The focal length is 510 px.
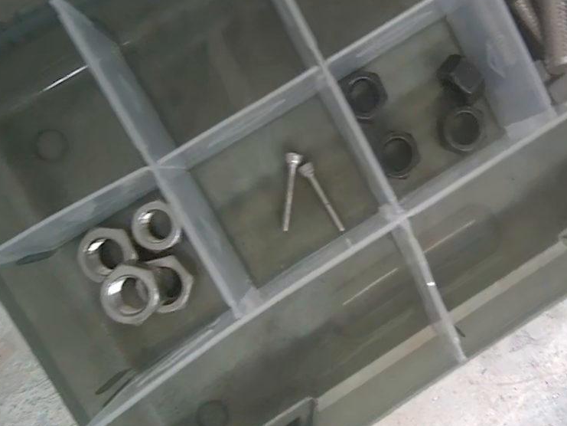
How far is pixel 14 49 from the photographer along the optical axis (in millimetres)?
228

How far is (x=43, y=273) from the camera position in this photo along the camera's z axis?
25.4cm

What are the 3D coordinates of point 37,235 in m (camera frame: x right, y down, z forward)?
(-0.092, 0.009, 0.221)

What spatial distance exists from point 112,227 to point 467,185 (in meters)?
0.173

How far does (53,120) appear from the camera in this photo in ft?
0.861

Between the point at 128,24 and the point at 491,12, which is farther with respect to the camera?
the point at 128,24

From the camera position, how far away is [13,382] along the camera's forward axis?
26.9 cm

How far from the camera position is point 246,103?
0.255 metres

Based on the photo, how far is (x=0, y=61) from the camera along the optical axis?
0.233 m

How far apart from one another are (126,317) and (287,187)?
8.9 centimetres

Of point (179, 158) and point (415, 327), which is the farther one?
point (415, 327)

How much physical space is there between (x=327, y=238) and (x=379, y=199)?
0.034 meters

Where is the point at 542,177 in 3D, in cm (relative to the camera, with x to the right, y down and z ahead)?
(13.6, -1.7, 24.9)

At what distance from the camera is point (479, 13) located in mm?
213

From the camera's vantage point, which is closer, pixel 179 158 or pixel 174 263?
pixel 179 158

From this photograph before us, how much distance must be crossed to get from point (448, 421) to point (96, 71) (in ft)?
0.723

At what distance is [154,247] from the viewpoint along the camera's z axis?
252mm

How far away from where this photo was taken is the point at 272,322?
26.1 centimetres

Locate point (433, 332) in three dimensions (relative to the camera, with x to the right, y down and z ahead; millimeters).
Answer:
(78, 59, 255)

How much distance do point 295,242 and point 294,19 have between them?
0.329 feet

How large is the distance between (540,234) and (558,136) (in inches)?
1.93
